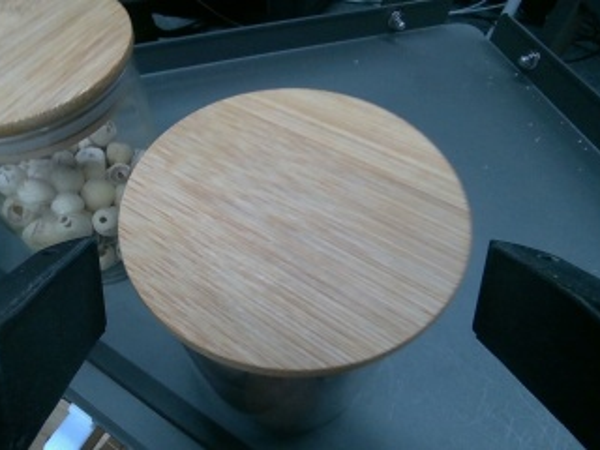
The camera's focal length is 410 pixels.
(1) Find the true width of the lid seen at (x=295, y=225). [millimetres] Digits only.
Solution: 64
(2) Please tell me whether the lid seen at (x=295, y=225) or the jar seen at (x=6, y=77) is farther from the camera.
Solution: jar
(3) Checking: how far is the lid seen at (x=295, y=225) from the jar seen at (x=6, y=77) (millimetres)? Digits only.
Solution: 83
